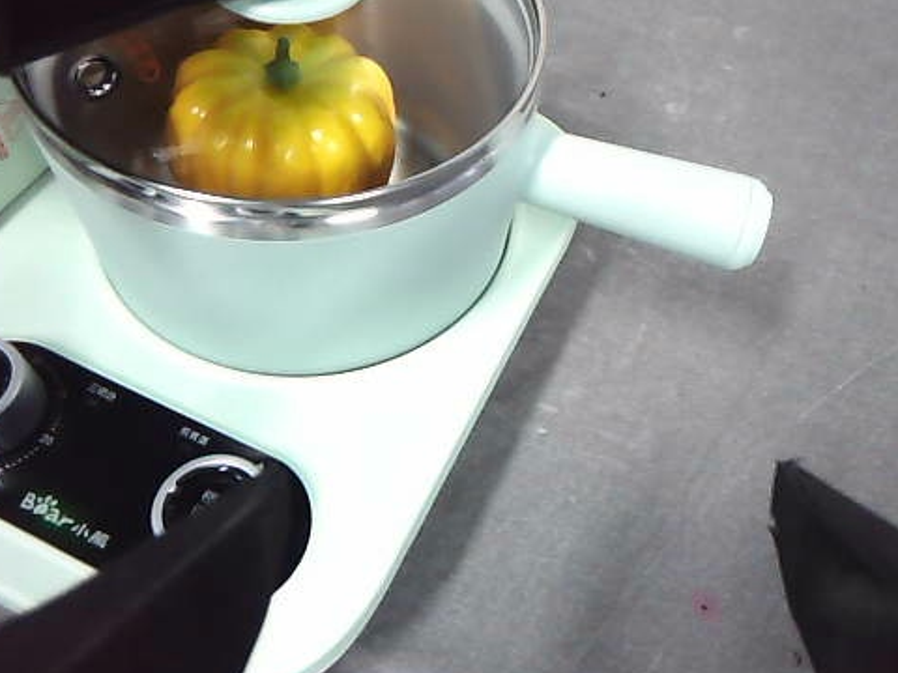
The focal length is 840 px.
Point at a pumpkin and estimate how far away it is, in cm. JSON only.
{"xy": [283, 126], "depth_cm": 28.0}
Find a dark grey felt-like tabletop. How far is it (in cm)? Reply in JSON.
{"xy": [887, 126], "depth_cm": 48.5}
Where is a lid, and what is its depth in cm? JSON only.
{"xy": [449, 21], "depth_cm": 29.7}
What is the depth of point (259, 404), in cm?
28.1
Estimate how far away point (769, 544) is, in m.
0.336
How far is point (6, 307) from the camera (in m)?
0.287
